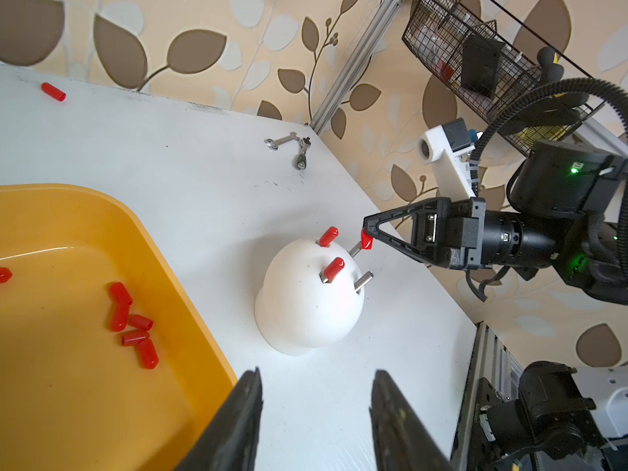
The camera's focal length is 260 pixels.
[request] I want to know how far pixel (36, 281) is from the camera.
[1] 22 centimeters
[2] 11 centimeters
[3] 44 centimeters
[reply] [1]
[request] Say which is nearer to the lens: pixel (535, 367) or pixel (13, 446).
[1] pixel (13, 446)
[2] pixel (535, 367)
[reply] [1]
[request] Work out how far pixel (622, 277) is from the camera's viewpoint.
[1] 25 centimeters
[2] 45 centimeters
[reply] [1]
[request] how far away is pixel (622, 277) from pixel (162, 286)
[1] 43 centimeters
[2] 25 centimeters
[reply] [1]
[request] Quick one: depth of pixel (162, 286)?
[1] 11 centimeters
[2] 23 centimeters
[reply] [2]
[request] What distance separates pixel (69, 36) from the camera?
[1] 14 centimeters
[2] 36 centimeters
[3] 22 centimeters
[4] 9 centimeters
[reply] [2]
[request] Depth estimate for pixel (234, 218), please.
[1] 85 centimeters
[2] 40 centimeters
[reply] [2]
